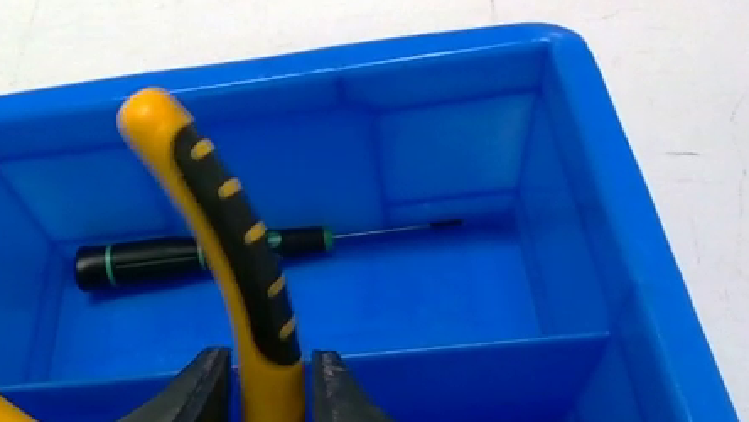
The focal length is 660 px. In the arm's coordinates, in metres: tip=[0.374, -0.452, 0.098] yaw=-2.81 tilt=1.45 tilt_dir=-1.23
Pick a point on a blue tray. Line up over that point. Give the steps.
Blue tray: pixel (592, 343)
Going straight down, the gripper lands at: (268, 364)
Offset right in the picture ≈ 0.078 m
Offset up in the picture ≈ 0.010 m
Picture right, in the arm's axes = (cos(yaw), sin(yaw)) = (cos(-2.81), sin(-2.81)) = (-0.946, -0.326)
Picture up, in the arm's axes = (-sin(yaw), cos(yaw)) = (0.326, -0.946)
Move = offset right × picture right + offset up × picture up = 0.078 × (-0.946, -0.326) + 0.010 × (0.326, -0.946) = (-0.071, -0.035) m
New position = tip + move = (0.374, -0.452) + (-0.071, -0.035) = (0.303, -0.487) m
Distance to move = √((-0.071)² + (-0.035)²) = 0.079 m
Already lined up (within 0.02 m)? 0.079 ≥ 0.02, so no
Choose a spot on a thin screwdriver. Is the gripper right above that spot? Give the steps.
Thin screwdriver: pixel (154, 259)
Going straight down, the gripper lands at: (268, 364)
Offset right in the picture ≈ -0.053 m
Offset up in the picture ≈ 0.076 m
Picture right, in the arm's axes = (cos(yaw), sin(yaw)) = (cos(-2.81), sin(-2.81)) = (-0.946, -0.326)
Picture up, in the arm's axes = (-sin(yaw), cos(yaw)) = (0.326, -0.946)
Move = offset right × picture right + offset up × picture up = -0.053 × (-0.946, -0.326) + 0.076 × (0.326, -0.946) = (0.075, -0.055) m
New position = tip + move = (0.374, -0.452) + (0.075, -0.055) = (0.449, -0.507) m
Distance to move = √(0.075² + (-0.055)²) = 0.093 m
Lined up (within 0.02 m)? 0.093 ≥ 0.02, so no
